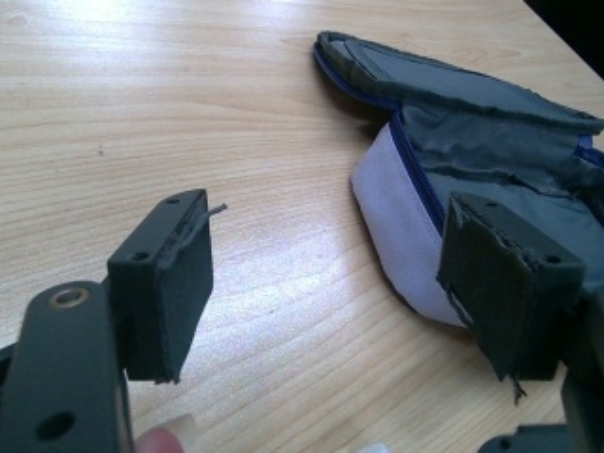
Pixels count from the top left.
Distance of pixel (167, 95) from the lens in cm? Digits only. 21.6
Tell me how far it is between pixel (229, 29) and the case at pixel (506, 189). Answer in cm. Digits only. 21.7
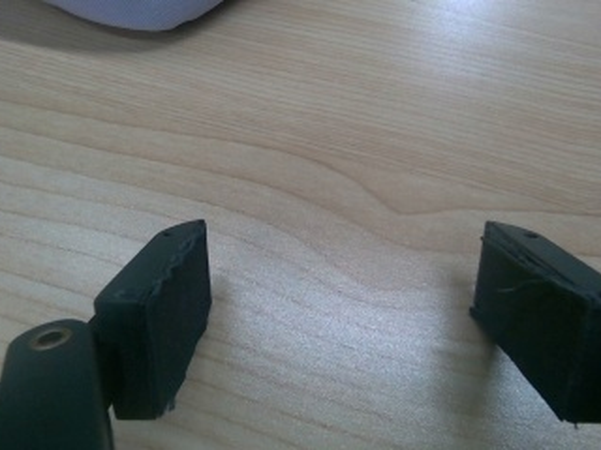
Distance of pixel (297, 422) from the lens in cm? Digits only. 9.3
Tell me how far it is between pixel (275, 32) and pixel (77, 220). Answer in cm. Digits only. 10.1
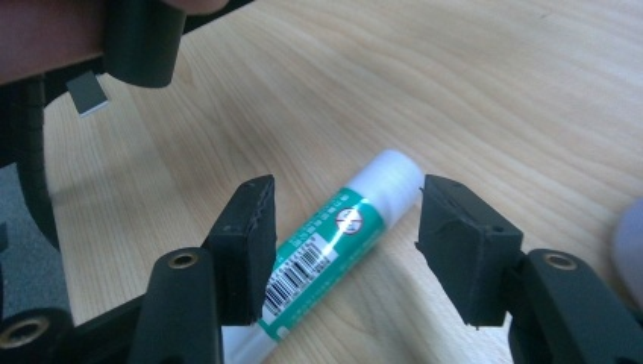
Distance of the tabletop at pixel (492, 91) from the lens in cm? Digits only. 17.8
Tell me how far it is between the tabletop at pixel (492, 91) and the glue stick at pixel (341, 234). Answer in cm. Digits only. 12.5
